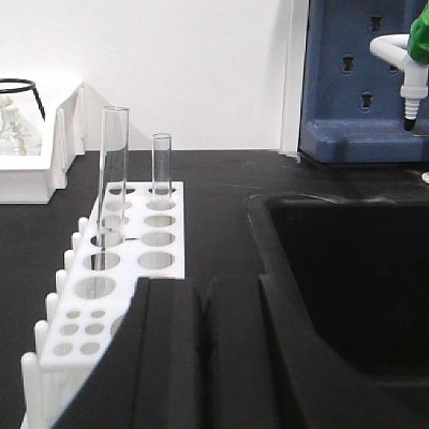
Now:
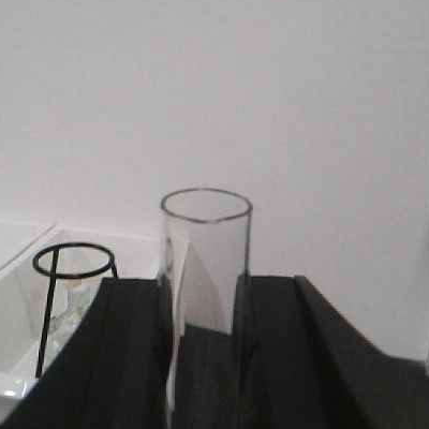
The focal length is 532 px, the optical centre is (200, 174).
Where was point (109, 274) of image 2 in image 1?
[32, 93]
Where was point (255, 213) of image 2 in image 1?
[143, 50]
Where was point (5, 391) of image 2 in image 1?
out of view
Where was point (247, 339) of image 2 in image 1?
on the gripper
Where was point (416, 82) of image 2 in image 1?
out of view
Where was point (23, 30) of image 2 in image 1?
out of view
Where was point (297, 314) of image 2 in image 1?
on the gripper
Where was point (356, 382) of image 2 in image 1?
on the gripper
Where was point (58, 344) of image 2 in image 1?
out of view
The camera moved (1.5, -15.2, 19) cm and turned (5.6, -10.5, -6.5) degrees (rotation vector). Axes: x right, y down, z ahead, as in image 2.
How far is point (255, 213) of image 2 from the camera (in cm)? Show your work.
Match in image 1: (143, 50)
Lens distortion: small
Corrected for the turn = (143, 50) rotated by (-5.6, 10.5, 6.5) degrees = (252, 104)
Shift in y = 104 - 213 = -109 px
Pixels from centre = 104 - 174 = -70 px
Depth = (focal length · move down - pixels from centre · move ahead) / shift = (532 · (-15.2) - (-70) · 19) / (-109) = (-8086.4 - (-1330)) / (-109) = -6756.4 / (-109) = 62.0 cm
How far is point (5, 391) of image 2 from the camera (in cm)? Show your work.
Match in image 1: out of view, so can't triangulate
Depth by eye ≈ 45.2 cm
